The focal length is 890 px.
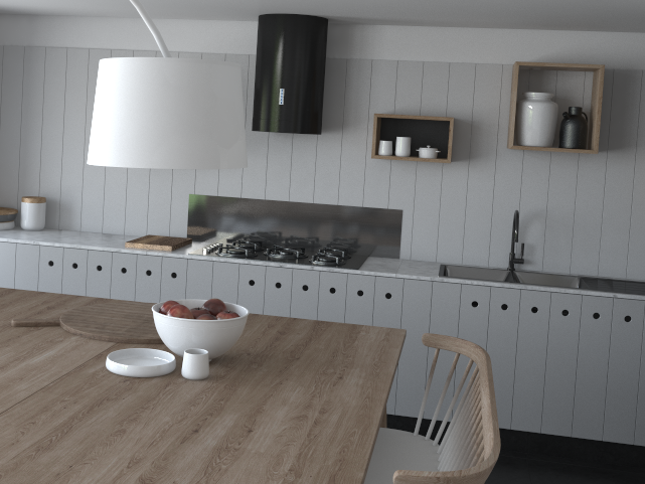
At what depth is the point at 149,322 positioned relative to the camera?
3.28m

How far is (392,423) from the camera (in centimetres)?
499

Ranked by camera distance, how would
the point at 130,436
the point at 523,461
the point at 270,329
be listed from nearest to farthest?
the point at 130,436, the point at 270,329, the point at 523,461

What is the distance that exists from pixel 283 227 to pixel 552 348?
1738 mm

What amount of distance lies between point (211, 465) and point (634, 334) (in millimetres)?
3259

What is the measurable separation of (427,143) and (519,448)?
1778mm

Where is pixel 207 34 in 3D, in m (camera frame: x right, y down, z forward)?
(-0.72, -1.30, 5.47)

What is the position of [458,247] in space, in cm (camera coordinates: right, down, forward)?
(80, 3, 538)

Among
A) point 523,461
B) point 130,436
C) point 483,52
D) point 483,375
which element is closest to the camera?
point 130,436

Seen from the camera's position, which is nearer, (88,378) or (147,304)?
(88,378)

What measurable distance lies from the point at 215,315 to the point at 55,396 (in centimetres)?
66

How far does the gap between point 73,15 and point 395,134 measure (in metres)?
2.21

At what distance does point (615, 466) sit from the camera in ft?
15.8

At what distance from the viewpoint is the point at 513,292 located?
4.80m

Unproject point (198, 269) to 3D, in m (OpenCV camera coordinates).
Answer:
(-0.70, 0.15, 5.05)

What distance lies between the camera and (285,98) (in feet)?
16.5

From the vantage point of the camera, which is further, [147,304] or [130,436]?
[147,304]

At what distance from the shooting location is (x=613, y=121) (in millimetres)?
5159

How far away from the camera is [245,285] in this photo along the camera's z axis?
5022 mm

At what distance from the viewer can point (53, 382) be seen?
2545 millimetres

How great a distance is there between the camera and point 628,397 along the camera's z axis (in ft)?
15.7

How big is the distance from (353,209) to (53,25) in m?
2.30

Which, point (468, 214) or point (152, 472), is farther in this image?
point (468, 214)
